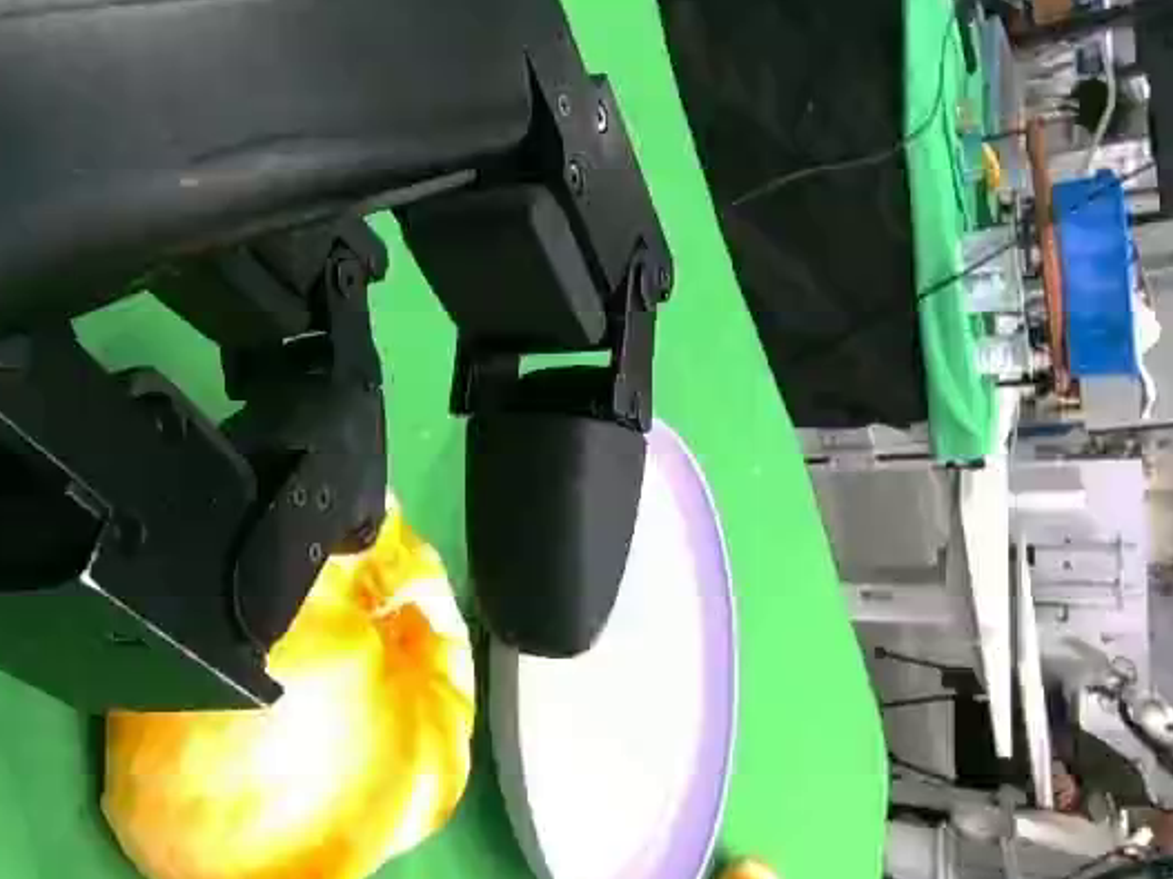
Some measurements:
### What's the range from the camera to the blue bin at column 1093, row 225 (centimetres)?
100 centimeters

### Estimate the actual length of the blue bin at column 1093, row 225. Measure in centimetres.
24 centimeters

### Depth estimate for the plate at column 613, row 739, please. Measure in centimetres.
35 centimeters

